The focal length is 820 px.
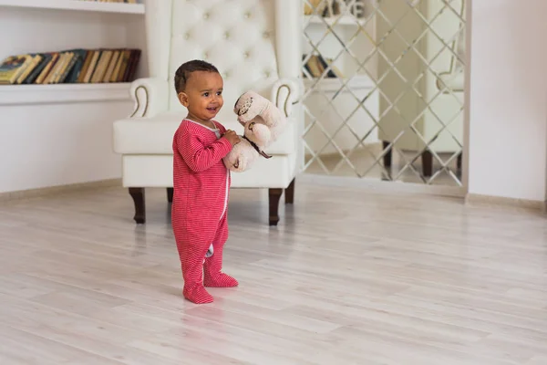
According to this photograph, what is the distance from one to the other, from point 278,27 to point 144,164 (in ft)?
2.95

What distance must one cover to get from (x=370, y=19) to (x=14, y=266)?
2.33 metres

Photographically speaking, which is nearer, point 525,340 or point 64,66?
point 525,340

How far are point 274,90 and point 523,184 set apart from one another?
1157 millimetres

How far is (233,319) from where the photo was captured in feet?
6.61

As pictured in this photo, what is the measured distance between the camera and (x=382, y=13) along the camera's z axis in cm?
413

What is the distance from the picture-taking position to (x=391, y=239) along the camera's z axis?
9.63ft

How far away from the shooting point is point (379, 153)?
4.17 metres

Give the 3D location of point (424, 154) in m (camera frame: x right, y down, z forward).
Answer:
(0.76, -0.14, 4.10)

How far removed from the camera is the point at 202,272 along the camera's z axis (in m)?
2.30

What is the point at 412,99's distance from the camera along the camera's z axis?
410 centimetres

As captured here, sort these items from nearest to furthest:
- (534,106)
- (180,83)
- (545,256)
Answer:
(180,83) → (545,256) → (534,106)

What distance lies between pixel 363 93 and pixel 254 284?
2.08 metres

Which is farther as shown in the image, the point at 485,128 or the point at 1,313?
the point at 485,128

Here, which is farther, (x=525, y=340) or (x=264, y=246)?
(x=264, y=246)

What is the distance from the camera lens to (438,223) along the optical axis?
3.24m

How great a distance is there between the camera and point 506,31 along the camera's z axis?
11.4 feet

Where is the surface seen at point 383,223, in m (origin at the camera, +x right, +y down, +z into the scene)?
(0.44, 0.16, 3.25)

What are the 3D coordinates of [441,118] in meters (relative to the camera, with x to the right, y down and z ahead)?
(0.82, -0.31, 4.00)

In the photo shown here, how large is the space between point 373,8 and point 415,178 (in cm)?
89

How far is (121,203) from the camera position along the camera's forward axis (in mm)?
3859

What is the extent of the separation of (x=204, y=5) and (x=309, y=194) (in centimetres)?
102

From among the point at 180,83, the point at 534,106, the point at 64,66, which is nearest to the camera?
the point at 180,83
